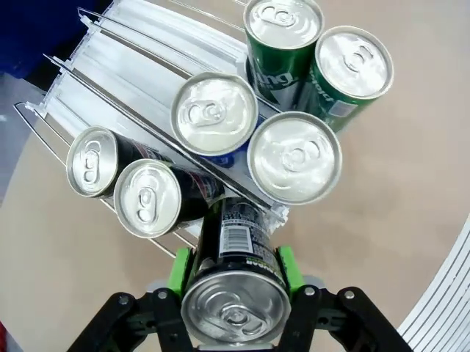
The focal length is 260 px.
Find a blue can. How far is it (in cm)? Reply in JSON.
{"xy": [214, 108], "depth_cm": 14.9}
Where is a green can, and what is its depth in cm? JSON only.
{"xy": [284, 28], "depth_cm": 14.7}
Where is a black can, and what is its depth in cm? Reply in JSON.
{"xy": [100, 153], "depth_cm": 16.6}
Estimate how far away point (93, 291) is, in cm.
30.1
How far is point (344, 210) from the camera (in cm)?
27.5
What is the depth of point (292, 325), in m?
0.084
